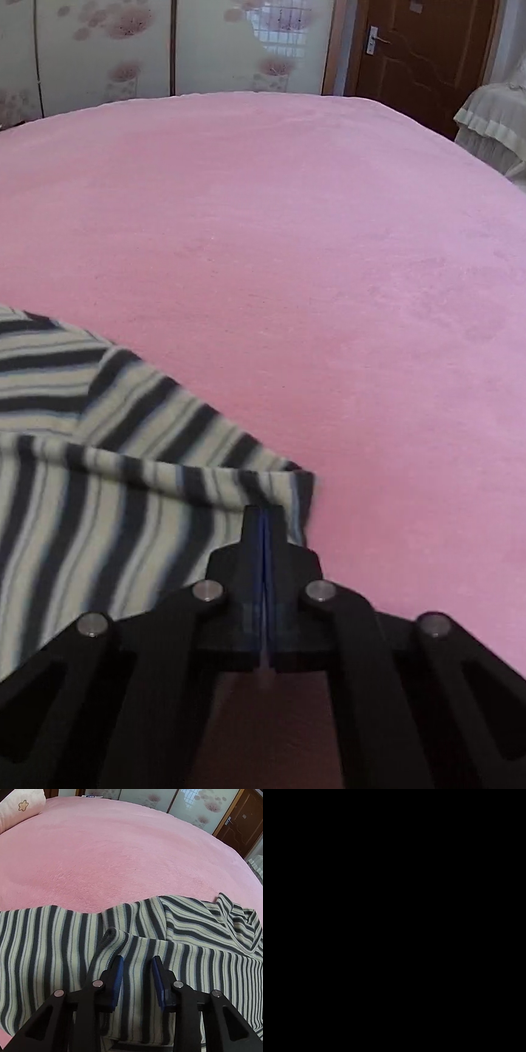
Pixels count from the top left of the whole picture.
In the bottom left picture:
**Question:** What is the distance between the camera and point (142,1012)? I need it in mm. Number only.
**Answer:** 97

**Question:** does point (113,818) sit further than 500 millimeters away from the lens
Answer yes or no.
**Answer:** No

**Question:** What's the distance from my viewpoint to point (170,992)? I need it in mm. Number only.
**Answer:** 68

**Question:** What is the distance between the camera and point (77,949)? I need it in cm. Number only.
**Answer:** 11.4

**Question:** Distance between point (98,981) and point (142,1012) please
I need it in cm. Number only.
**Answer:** 5.8

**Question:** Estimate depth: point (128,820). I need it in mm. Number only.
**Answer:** 338

